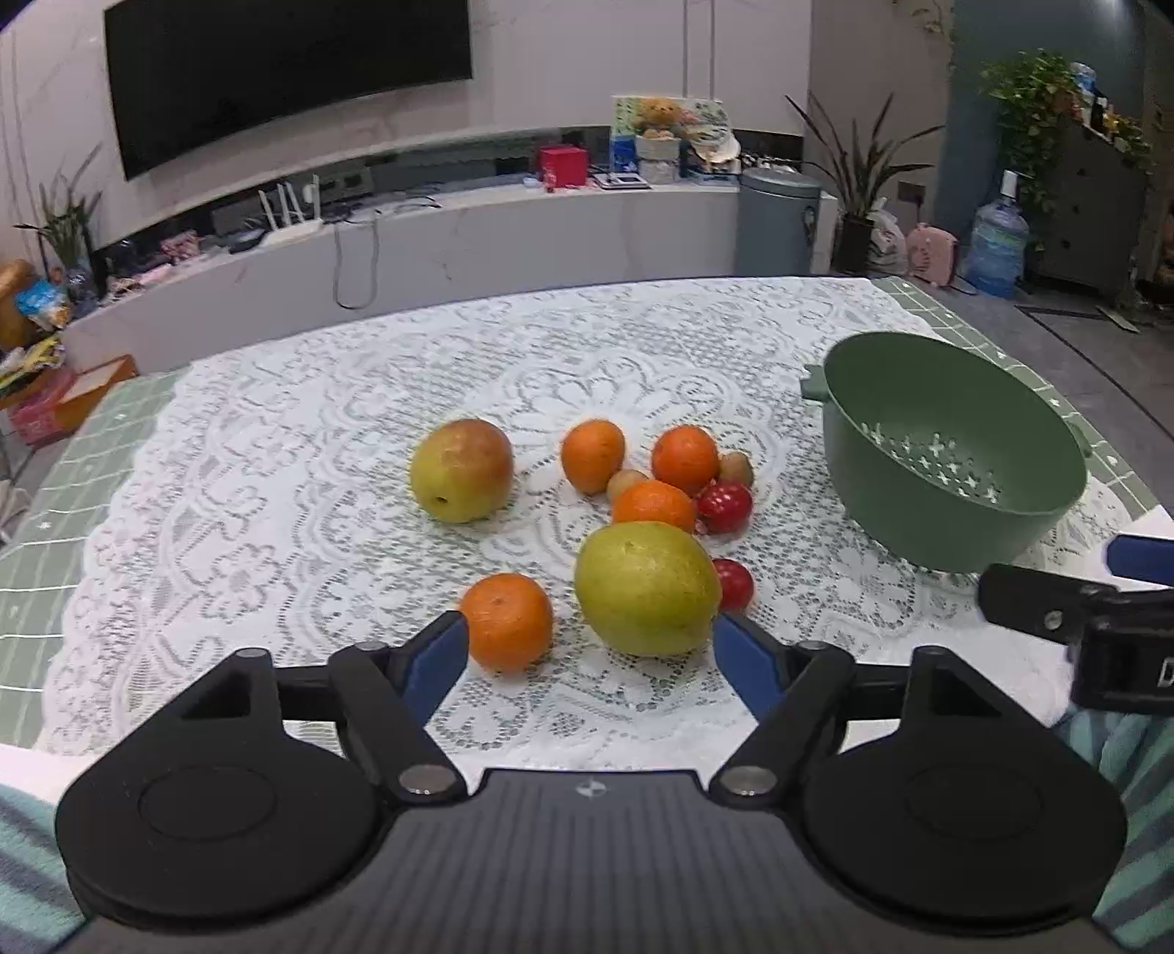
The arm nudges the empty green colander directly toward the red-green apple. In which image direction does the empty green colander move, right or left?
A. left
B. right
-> A
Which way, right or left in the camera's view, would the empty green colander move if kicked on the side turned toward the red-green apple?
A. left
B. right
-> B
